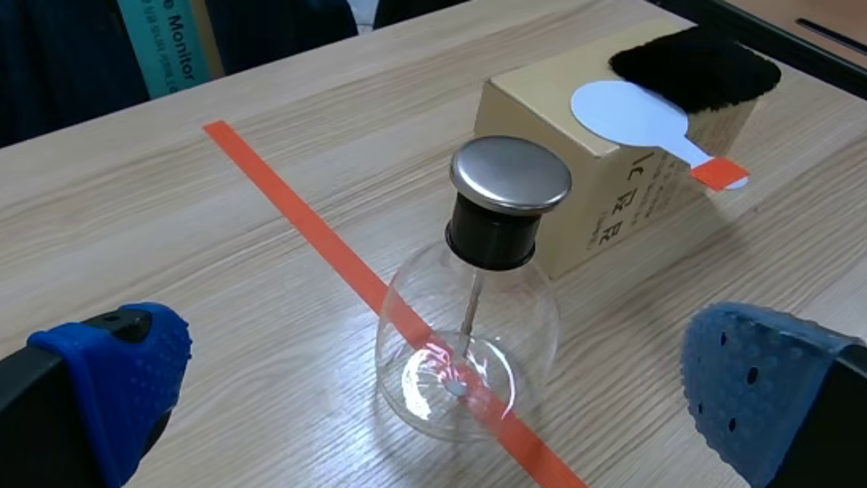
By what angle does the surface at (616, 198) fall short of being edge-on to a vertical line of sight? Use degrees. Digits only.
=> 1
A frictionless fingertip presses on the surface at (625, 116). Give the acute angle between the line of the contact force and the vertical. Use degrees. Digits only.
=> 3
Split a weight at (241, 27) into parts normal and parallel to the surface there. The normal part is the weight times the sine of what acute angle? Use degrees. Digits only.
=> 14
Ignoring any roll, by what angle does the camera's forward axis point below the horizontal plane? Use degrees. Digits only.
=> 44
